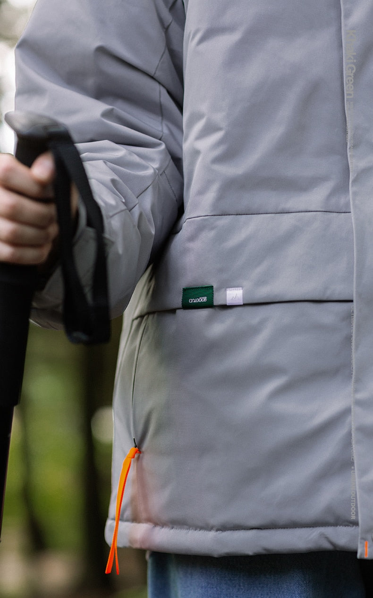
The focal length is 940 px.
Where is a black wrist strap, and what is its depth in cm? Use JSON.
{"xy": [68, 171], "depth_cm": 85.2}
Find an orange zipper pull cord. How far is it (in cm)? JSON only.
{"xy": [119, 506], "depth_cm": 111.5}
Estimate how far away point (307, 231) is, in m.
1.041
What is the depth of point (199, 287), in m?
1.059
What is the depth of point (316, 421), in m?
1.008
